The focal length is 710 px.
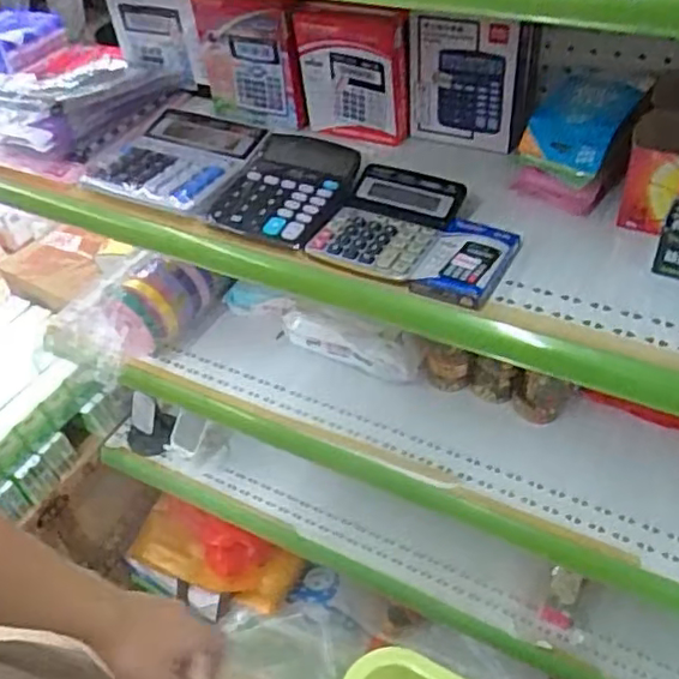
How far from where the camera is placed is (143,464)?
120.5cm

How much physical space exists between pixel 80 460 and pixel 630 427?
89.7 centimetres

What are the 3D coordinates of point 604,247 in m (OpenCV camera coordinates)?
(0.246, -0.085, 0.662)

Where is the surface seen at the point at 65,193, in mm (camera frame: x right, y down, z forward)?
(-310, -165, 804)

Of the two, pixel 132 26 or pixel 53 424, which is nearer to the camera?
pixel 132 26

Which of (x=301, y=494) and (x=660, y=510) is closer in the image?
(x=660, y=510)

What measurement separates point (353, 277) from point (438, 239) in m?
0.086

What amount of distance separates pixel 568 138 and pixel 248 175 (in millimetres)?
333

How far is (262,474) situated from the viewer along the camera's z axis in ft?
3.707

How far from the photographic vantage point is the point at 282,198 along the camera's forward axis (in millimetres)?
729

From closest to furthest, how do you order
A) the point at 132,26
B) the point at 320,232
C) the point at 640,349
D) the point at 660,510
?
the point at 640,349 < the point at 320,232 < the point at 660,510 < the point at 132,26

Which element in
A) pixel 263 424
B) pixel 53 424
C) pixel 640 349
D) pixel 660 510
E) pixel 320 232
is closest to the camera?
pixel 640 349

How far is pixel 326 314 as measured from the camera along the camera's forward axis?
3.111ft

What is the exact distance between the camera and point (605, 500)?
77.0 cm

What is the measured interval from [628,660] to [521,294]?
1.897ft

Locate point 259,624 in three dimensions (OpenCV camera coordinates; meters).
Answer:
(-0.141, 0.503, 1.257)

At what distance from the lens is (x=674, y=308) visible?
0.580m

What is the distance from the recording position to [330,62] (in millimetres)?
784

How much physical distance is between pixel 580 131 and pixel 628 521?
16.16 inches

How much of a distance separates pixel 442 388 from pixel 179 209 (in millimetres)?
387

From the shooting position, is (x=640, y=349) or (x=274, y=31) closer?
(x=640, y=349)

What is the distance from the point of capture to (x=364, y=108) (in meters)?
0.816

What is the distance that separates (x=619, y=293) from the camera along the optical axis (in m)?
0.610
